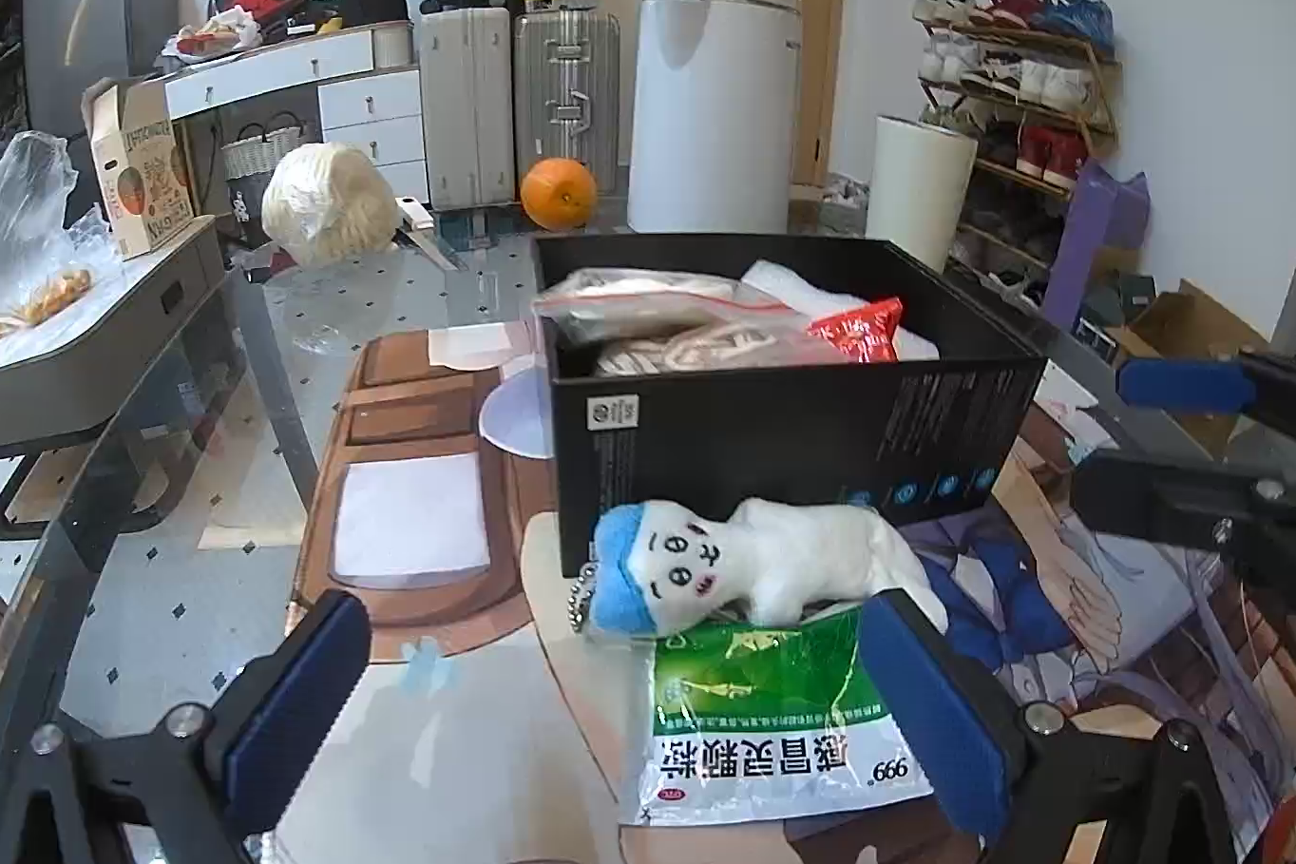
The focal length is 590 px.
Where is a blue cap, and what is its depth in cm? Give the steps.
Location: (617, 608)
Edge pixels: (610, 509), (624, 634)
Apparent size = sqrt((624 - 610)**2 + (634 - 509)**2) = 126 px
Real size ~ 3.4 cm
Distance from the camera = focal length * real size / apparent size = 590 * 3.4 / 126 = 15.9 cm
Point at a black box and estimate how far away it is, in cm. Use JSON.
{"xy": [912, 441], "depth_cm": 17.7}
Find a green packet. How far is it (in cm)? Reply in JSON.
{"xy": [770, 724], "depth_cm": 13.7}
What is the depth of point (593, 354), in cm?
18.5
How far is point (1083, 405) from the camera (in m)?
0.284
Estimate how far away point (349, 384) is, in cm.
27.7
